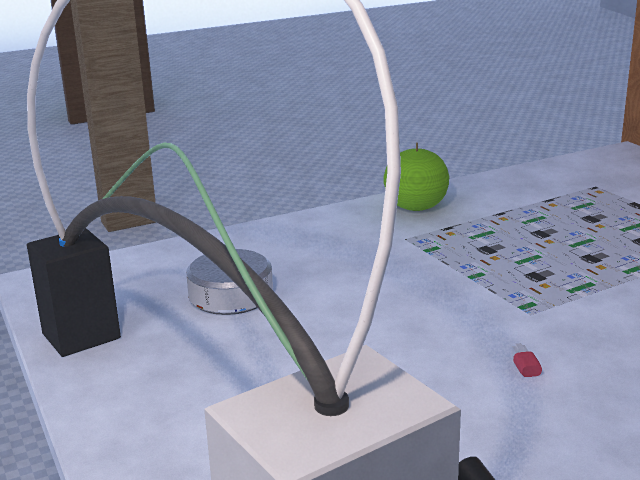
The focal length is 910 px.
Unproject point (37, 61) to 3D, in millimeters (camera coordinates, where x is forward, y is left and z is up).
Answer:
(696, 216, 137)

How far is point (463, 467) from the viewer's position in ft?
1.80

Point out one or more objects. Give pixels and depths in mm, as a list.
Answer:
- plug (526, 361): 768 mm

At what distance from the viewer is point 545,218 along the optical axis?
1074 millimetres

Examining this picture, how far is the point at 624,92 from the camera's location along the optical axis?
3.84 m

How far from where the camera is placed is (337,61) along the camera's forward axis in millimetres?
4496

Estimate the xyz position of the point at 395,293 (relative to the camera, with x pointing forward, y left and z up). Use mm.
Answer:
(913, -76, -54)

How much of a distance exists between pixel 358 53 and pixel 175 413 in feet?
13.35

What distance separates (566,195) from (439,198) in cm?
17.5

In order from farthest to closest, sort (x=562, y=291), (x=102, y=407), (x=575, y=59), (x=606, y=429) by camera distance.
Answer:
(x=575, y=59), (x=562, y=291), (x=102, y=407), (x=606, y=429)

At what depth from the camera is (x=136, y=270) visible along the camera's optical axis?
97.8 centimetres

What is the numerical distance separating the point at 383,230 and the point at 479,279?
1.633 ft

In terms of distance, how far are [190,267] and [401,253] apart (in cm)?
23.9

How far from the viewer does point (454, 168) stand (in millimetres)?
3049

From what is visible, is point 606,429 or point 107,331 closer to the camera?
point 606,429

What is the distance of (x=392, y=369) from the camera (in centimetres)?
50.5

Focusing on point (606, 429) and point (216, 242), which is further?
point (606, 429)

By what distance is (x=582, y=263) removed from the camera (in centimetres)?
96.2
